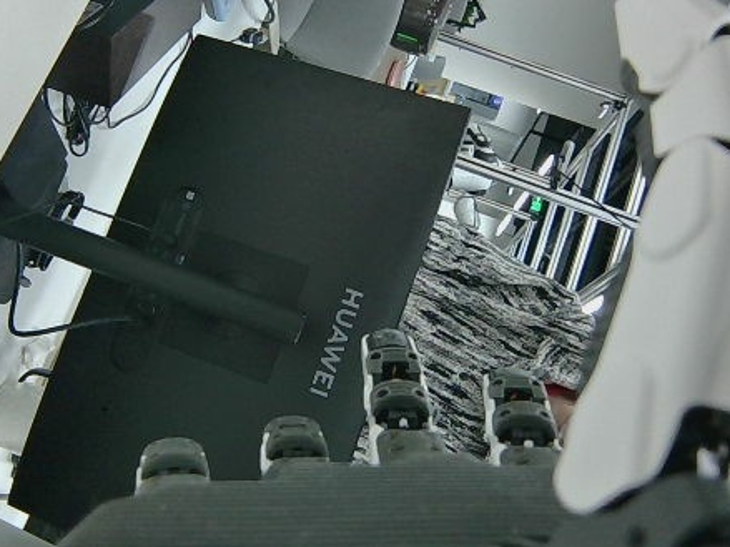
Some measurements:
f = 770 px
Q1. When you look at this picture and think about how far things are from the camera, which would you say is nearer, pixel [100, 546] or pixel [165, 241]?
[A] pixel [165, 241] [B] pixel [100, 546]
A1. B

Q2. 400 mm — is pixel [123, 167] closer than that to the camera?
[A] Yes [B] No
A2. B

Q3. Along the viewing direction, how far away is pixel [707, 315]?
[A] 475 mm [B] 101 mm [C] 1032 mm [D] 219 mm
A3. B

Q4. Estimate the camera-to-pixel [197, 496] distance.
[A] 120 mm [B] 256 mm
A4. A

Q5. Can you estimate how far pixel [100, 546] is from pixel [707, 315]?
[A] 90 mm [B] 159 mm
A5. A

